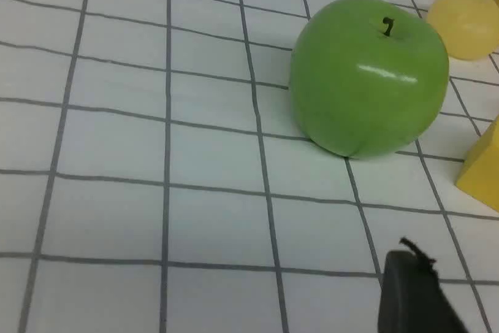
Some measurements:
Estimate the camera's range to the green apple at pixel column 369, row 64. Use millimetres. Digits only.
246
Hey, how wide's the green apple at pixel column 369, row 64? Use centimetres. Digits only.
7.6
